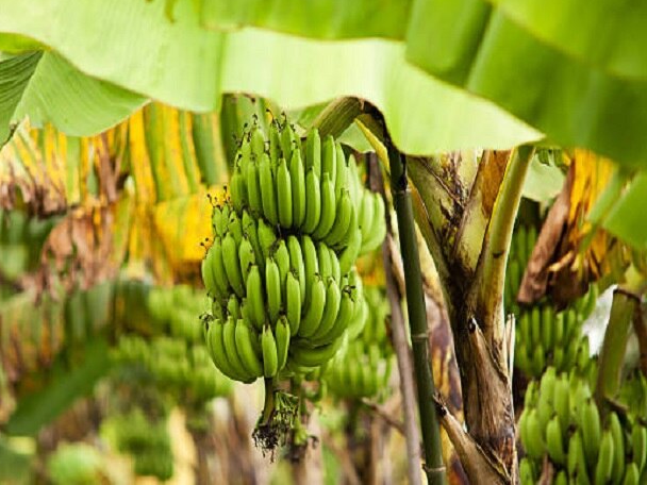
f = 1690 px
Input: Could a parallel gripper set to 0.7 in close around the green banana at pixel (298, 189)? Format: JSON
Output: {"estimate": false}
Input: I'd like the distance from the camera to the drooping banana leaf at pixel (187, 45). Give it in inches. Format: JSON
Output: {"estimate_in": 120.7}
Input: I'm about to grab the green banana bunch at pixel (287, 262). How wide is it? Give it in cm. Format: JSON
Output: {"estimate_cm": 32.4}
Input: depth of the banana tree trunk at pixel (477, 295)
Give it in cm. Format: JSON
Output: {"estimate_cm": 371.4}
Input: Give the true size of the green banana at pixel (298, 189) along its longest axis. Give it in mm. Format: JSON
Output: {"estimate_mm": 209}
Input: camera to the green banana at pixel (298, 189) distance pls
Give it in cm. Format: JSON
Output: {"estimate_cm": 358.0}
